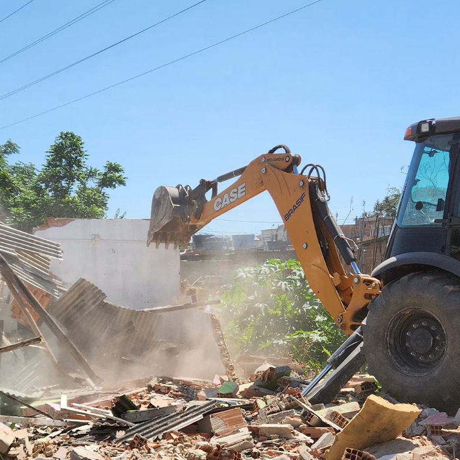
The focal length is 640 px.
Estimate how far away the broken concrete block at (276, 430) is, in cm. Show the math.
Endpoints: (253, 430), (293, 430)
Physical size ≈ 40.3 cm
Size in the image = 293 − 253 = 40 px
Depth = focal length × physical size / size in the image = 640 × 40.3 / 40 = 644.8 cm
